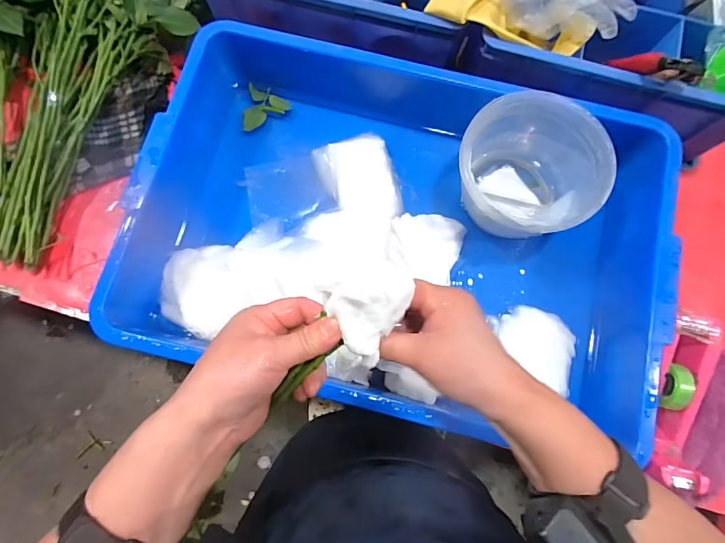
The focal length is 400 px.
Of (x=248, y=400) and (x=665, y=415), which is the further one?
(x=665, y=415)

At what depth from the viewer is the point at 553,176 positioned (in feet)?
1.727

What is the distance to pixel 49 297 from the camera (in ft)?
1.735

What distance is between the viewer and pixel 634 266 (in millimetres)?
464

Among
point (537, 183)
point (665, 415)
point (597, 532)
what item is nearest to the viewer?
point (597, 532)

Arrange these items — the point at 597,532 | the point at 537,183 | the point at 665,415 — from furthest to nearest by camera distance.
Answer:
1. the point at 537,183
2. the point at 665,415
3. the point at 597,532

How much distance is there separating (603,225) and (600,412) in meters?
0.239

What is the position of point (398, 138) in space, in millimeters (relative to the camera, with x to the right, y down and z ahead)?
(51, -189, 567)

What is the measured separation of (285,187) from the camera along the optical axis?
21.54 inches

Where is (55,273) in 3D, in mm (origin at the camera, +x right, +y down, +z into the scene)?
(-415, 3, 540)

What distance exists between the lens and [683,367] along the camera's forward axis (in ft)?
1.411

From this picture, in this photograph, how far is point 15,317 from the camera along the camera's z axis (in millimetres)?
1281

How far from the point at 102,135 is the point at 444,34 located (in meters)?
0.491

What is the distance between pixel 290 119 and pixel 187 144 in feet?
0.485

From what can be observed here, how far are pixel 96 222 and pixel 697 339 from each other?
0.764 m

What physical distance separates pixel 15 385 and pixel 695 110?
1886mm

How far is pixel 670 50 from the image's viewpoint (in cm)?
52.3

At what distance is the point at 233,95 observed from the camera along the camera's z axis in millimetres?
564

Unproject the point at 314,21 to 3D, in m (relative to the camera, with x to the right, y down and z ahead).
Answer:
(-0.063, -0.331, 0.529)

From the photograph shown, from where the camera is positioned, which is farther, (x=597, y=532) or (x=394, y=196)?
(x=394, y=196)

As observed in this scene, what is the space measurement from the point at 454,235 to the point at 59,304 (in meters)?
0.536

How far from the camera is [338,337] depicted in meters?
0.283

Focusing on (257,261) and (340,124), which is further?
(340,124)
